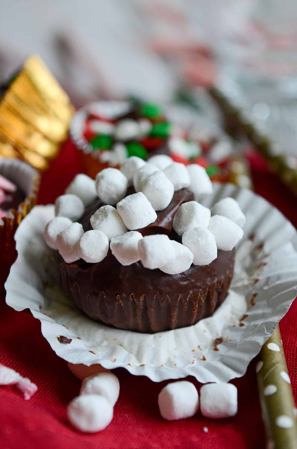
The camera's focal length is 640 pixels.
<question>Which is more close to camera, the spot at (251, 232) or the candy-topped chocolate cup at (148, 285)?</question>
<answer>That's the candy-topped chocolate cup at (148, 285).</answer>
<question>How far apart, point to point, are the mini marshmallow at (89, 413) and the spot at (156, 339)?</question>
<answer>That's roughly 0.026 m.</answer>
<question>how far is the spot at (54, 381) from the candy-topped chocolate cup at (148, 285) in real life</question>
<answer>About 0.029 m, straight-line.</answer>
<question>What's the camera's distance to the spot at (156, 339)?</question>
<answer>That's 0.145 m.</answer>
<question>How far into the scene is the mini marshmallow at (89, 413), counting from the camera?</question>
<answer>About 0.126 m.</answer>
